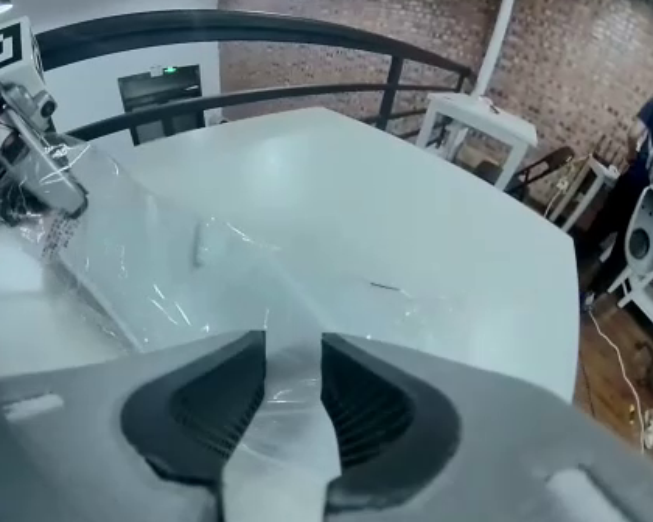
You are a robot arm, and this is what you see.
What distance separates point (274, 159) from the camera? Use cm. Tell me briefly. Around 30.7 cm.
Between point (440, 264) and point (100, 62), which is at greater depth? Answer in a sentence. Point (100, 62) is further.
How much distance separates the camera from point (246, 112)? Use cm. Answer in a sentence. That's 399.4 cm.
